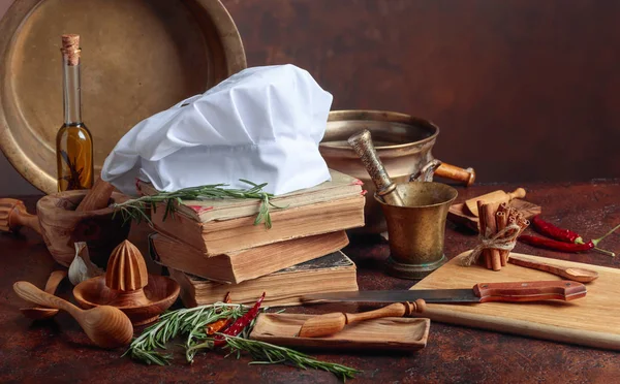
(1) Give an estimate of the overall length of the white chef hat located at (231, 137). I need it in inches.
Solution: Approx. 10.7 in.
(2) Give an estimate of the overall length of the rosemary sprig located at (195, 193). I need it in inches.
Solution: Approx. 7.4 in.
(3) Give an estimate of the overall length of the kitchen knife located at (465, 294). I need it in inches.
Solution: Approx. 12.9 in.
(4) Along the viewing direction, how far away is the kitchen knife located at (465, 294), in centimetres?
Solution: Approx. 149.2 cm.
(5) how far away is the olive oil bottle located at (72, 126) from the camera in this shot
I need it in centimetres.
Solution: Approx. 168.4 cm.
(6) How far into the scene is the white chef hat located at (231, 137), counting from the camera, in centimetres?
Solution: Approx. 151.8 cm.
